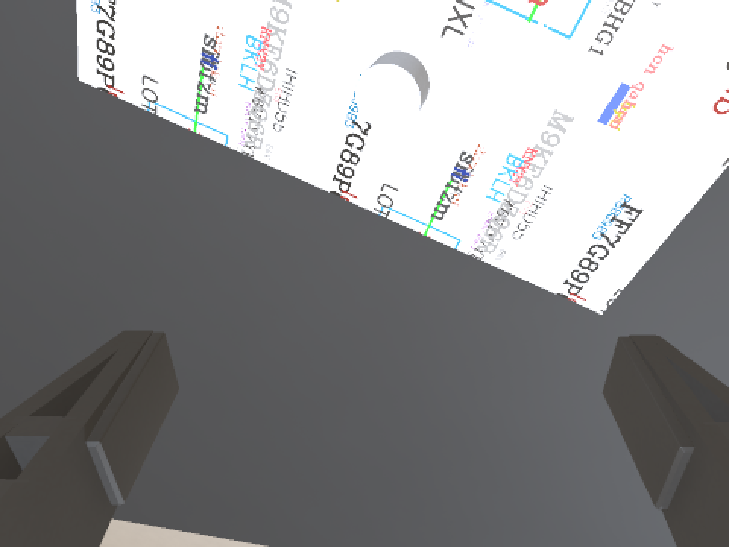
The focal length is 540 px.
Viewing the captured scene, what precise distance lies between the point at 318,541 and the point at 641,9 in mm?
430

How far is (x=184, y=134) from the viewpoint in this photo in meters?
0.253

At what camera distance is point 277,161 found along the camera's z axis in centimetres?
20.7

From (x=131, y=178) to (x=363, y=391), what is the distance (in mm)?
170

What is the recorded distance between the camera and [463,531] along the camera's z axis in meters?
0.378

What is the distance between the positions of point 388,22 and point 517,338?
0.536 feet

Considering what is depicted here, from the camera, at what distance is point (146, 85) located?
20.4 cm

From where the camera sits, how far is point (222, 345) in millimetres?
333

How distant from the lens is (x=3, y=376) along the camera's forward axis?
1.389ft

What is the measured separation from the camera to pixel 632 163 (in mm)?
169

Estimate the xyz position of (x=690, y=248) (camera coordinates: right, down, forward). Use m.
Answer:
(0.133, -0.010, 0.216)

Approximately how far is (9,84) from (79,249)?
0.092 metres

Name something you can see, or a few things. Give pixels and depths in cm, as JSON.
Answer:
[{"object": "cap", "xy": [392, 90], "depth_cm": 16.3}]

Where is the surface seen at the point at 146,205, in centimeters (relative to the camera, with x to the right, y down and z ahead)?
(-11.1, -3.4, 28.5)

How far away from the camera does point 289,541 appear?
1.498ft
